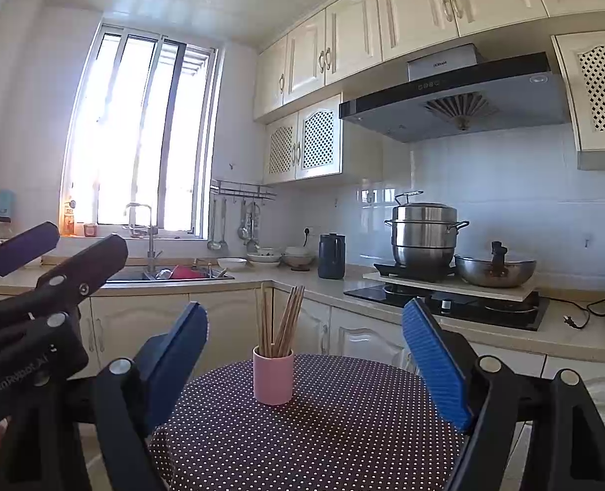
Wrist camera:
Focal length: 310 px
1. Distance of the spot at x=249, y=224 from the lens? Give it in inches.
~77.3 inches
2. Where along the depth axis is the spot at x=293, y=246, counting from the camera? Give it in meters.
~2.165 meters
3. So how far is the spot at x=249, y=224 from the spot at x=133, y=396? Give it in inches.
~75.8 inches
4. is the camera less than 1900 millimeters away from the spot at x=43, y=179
yes
